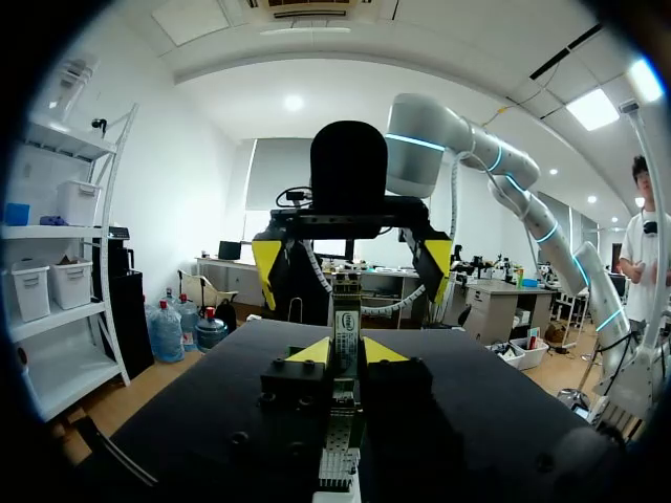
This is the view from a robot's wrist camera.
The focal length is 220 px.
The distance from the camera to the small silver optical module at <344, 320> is 10.9 centimetres.
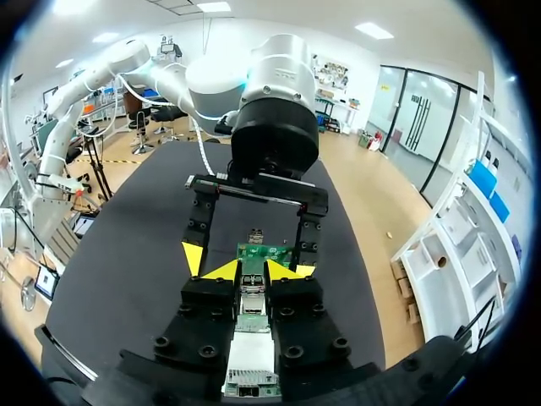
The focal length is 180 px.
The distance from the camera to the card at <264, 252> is 17.2 centimetres.
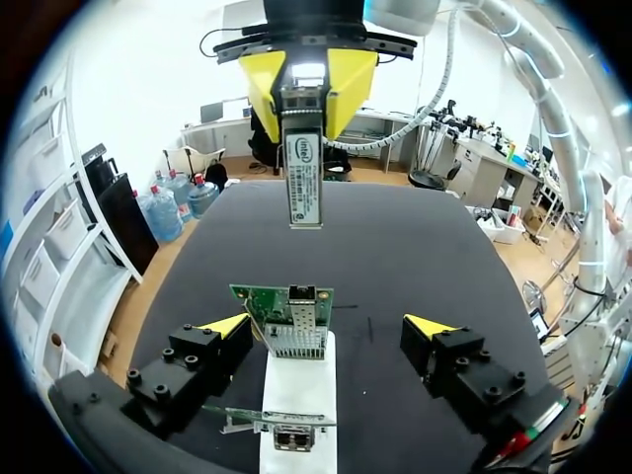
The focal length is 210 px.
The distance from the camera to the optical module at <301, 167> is 7.0 centimetres.
